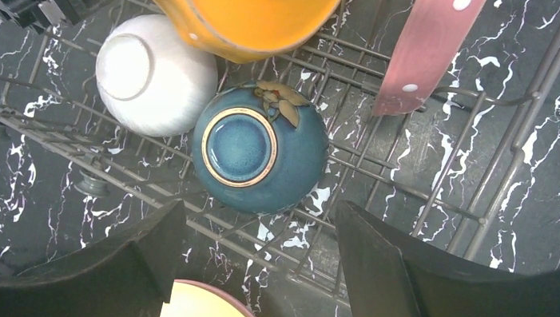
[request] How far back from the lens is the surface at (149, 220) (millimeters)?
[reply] 113 millimeters.
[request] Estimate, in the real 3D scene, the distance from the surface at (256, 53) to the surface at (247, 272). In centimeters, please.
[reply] 20.8 centimeters.
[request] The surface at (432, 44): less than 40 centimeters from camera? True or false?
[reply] True.
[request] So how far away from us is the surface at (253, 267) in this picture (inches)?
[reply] 13.3 inches.
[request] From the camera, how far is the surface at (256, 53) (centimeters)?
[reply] 26.2 centimeters.
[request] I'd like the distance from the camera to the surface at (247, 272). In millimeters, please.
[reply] 340 millimeters.
